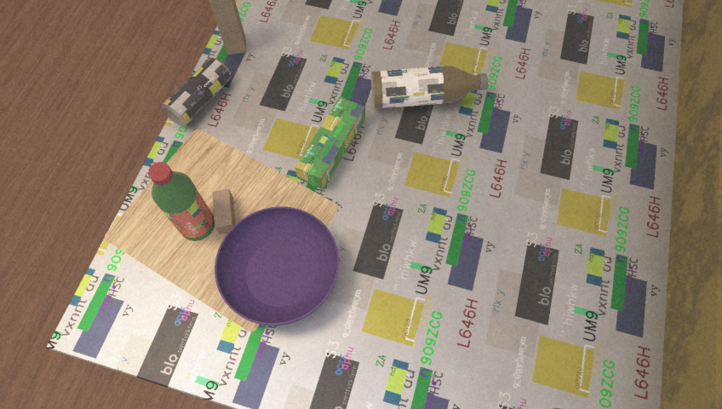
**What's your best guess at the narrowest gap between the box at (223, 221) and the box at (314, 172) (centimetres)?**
About 11.5 centimetres.

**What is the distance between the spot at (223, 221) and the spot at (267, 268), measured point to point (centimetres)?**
About 10.5 centimetres.

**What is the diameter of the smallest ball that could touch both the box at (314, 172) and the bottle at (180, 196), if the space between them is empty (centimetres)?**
About 15.6 centimetres.

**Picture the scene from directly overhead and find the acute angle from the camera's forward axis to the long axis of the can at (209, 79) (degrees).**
About 36 degrees.

